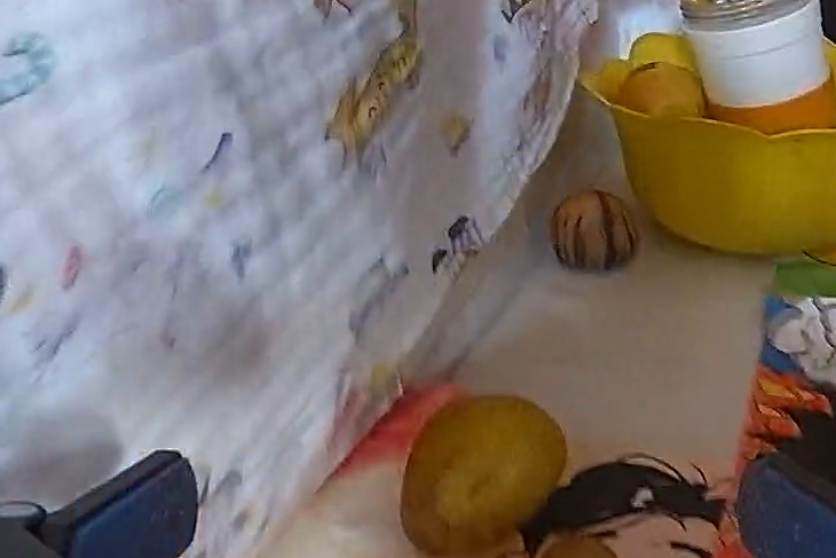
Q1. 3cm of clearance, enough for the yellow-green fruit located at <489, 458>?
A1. Nope.

